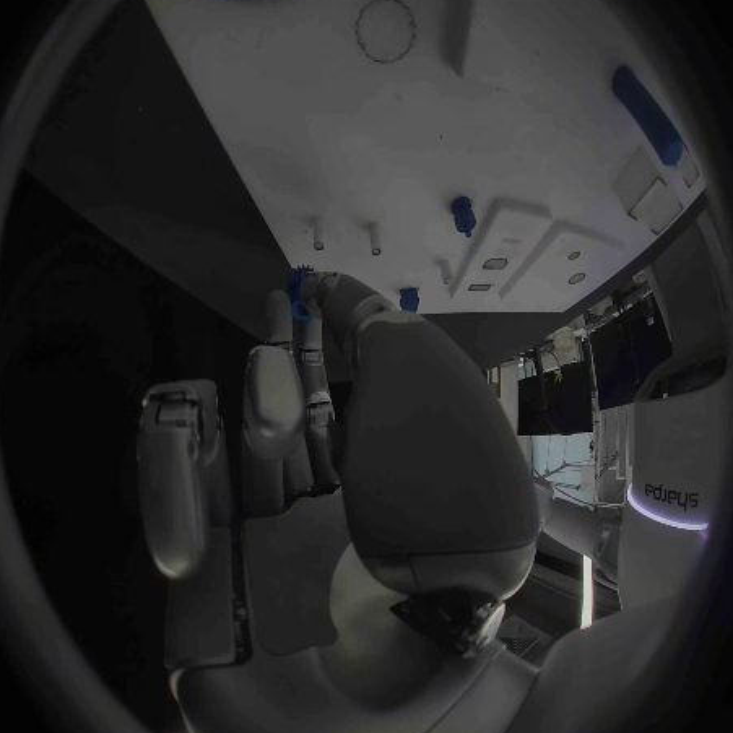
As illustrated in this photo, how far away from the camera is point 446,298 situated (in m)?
0.25

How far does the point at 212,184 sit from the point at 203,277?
0.347ft

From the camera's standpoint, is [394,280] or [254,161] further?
[394,280]

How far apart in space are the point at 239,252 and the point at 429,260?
0.547ft

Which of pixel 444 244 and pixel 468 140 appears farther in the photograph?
pixel 444 244

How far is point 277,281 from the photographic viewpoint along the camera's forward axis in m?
0.20

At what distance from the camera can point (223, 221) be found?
0.12 m

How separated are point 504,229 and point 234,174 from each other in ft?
0.60

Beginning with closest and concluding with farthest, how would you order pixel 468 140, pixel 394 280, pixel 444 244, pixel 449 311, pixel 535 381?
pixel 468 140 → pixel 444 244 → pixel 394 280 → pixel 449 311 → pixel 535 381

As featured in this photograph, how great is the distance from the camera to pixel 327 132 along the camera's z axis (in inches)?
3.26

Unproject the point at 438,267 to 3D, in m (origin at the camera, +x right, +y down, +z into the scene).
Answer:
(0.068, -0.074, 0.192)

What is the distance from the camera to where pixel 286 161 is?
0.09 meters

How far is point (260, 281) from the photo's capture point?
0.20m

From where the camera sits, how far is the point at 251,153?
0.276 ft

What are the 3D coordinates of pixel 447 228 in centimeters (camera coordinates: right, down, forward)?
(6.2, -8.3, 14.7)

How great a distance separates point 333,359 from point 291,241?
336mm

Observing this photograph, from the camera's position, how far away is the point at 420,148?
93 millimetres

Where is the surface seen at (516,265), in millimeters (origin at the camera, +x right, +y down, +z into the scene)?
(144, -76, 173)

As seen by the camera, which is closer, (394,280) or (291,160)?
(291,160)

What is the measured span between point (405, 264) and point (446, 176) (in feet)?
0.27

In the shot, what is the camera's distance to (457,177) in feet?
0.35

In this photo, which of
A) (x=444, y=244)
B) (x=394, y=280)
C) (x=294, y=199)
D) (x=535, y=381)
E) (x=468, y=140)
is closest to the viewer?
(x=468, y=140)

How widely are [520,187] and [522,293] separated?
141mm
